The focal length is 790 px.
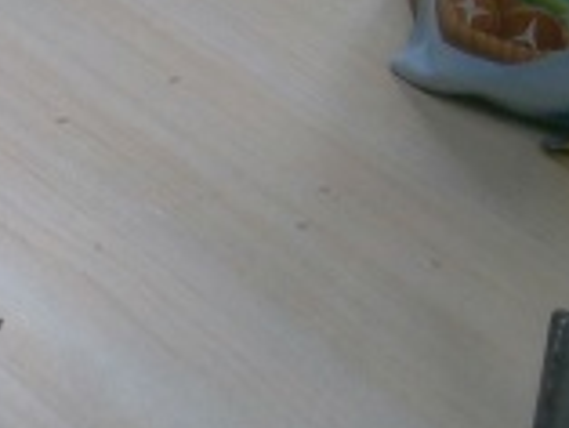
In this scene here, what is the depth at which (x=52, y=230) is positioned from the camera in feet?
0.475

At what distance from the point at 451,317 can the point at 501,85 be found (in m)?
0.050

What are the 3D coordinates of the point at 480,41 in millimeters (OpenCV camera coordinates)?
(38, -33, 164)

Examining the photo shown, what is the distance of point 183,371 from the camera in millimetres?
134

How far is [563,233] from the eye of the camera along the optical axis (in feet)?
0.562

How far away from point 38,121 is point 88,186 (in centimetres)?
1.9

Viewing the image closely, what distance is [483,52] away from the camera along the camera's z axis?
0.544 ft

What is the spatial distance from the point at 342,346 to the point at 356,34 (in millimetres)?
84

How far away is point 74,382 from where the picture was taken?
0.128 metres

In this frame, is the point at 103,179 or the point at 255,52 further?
the point at 255,52

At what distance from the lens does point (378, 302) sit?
0.495 feet

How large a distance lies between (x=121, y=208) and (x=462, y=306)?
68 mm

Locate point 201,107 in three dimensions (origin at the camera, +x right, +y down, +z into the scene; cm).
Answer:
(-1.8, -2.3, 17.1)

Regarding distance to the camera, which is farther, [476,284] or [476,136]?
[476,136]

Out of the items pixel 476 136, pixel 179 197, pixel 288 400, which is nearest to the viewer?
pixel 288 400

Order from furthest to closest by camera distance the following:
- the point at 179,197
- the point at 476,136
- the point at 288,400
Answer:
the point at 476,136 → the point at 179,197 → the point at 288,400

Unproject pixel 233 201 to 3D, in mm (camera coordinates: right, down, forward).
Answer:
(-10, -2, 158)

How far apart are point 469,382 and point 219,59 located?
8.8cm

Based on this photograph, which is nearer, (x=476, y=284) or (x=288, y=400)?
(x=288, y=400)

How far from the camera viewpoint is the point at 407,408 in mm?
139

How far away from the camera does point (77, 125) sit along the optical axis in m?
0.161

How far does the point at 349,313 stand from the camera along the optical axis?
5.83 inches

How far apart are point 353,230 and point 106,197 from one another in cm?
4.9
